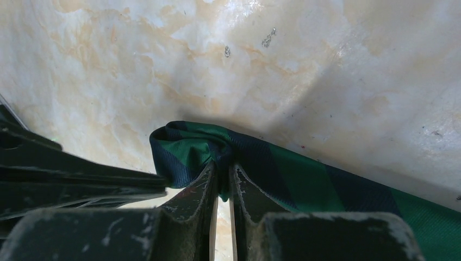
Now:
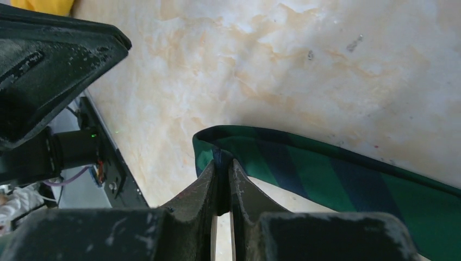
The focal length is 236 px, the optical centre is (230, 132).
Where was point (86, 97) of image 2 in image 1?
[3, 105]
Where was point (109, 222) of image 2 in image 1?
on the gripper
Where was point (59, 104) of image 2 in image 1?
moved
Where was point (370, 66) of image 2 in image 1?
[287, 63]
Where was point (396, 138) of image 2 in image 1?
[319, 137]
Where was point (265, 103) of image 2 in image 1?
[191, 105]
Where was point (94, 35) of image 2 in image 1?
moved
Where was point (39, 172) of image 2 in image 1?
moved
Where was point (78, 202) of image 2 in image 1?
hidden
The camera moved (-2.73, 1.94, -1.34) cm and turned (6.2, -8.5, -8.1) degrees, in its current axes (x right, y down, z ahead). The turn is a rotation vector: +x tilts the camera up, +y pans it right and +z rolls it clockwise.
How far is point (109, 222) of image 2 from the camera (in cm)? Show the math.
In image 1: it moves with the camera, so can't triangulate
Depth by eye ≈ 3.2 cm
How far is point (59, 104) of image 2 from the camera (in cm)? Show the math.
In image 1: it moved, so can't triangulate
Depth by eye ≈ 12.4 cm
